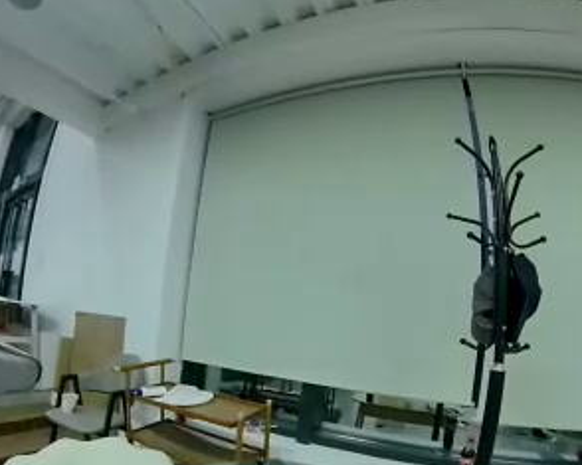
1. Does point x=139, y=380 or point x=4, y=212 sit farther from the camera? Answer in a sentence.
Point x=4, y=212 is the farther one.
2. Camera distance of point x=422, y=139? Tell me briefly.
Close to 1.56 metres.
3. nearer the camera? point x=375, y=40 or point x=96, y=206
Answer in a sentence.
Point x=375, y=40 is nearer the lens.
4. How much distance separates the camera from point x=94, y=305? Tell me briefly.
Around 1.92 metres.
